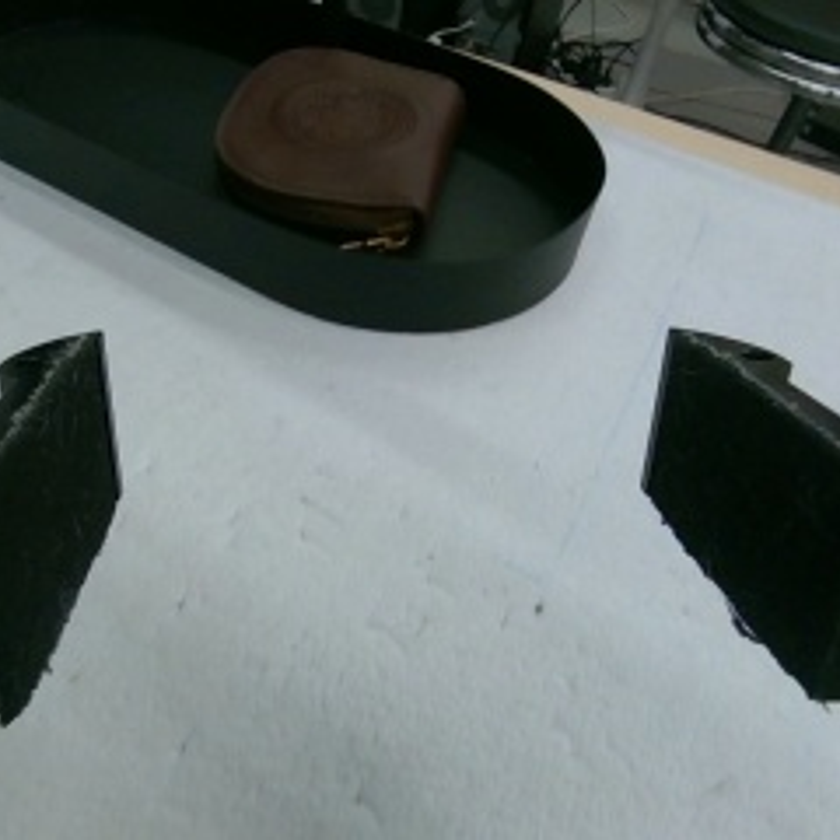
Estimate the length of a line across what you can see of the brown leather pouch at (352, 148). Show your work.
Physical size ~ 8.5 cm
Opposite edges: (226, 110), (444, 177)
Size in pixels = sqrt((444 - 226)**2 + (177 - 110)**2) = 228 px
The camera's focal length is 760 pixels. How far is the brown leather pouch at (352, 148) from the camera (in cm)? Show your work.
Distance = focal length * physical size / size in pixels = 760 * 8.5 / 228 = 28.3 cm
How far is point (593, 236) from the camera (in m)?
0.297
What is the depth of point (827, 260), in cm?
30.0
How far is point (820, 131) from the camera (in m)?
1.746
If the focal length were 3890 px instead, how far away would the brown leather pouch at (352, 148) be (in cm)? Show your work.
Distance = focal length * physical size / size in pixels = 3890 * 8.5 / 228 = 145.0 cm
